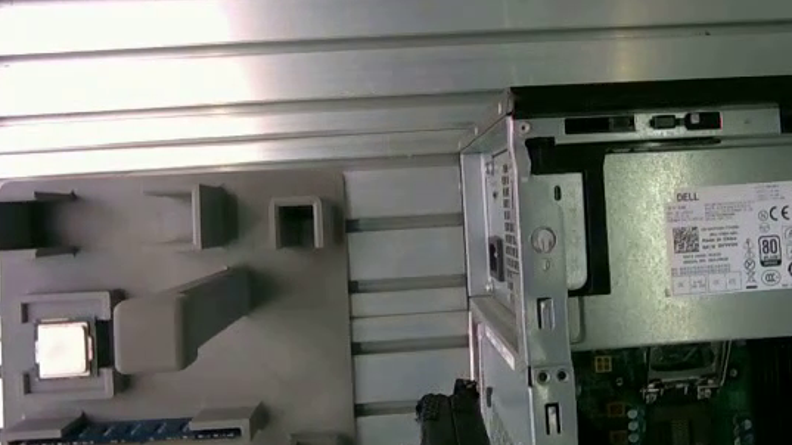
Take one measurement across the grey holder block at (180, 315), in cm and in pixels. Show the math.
Actual size ≈ 3.1 cm
Edges: (172, 289), (194, 359)
Apparent size = √((194 - 172)² + (359 - 289)²) = 73 px
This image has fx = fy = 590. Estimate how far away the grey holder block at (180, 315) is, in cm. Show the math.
Depth = focal length × actual size / apparent size = 590 × 3.1 / 73 = 25.1 cm
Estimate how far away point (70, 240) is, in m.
0.369
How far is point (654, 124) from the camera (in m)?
0.220
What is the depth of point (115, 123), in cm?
37.9
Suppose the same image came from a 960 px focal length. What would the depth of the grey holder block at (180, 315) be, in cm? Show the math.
Depth = focal length × actual size / apparent size = 960 × 3.1 / 73 = 40.8 cm
